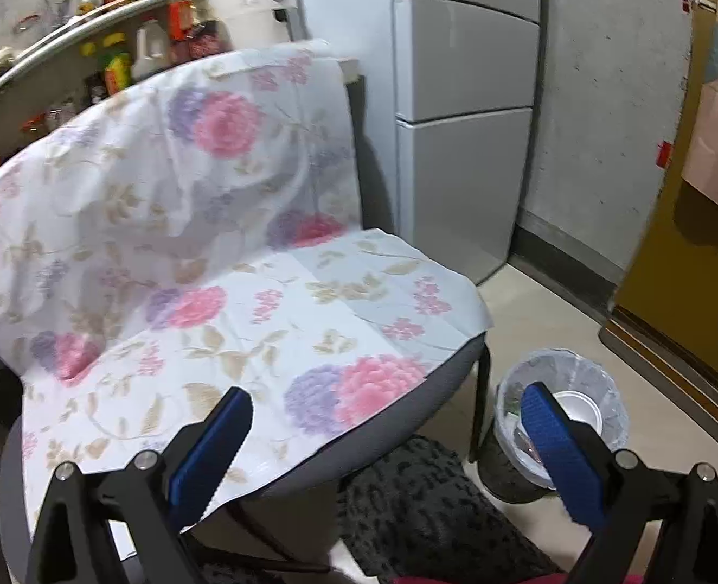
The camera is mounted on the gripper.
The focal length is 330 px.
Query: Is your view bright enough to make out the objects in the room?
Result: Yes, it's lit well enough.
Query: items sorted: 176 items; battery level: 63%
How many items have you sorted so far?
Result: 176 items
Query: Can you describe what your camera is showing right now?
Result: My two gripper fingers with blue pads are in front of a seat draped with a floral cloth, with a lined trash bin on the right, a pale fridge-like cabinet behind and a shelf of bottles at the upper left.
Query: Of the two, the flowered cloth @ (168, 235) and the chair @ (430, 382), which one is farther back?
Result: The flowered cloth is further away.
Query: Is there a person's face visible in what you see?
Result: No, there isn't.
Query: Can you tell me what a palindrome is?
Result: A palindrome is a word or phrase that reads the same forwards and backwards, such as 'level'.
